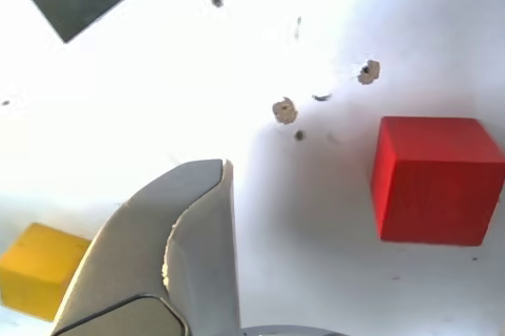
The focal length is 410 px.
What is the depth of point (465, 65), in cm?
16.4
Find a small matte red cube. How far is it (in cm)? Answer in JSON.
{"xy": [439, 170], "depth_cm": 14.7}
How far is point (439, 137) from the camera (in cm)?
16.0
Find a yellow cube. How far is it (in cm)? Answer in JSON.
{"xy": [36, 270], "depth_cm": 23.7}
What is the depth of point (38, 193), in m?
0.249
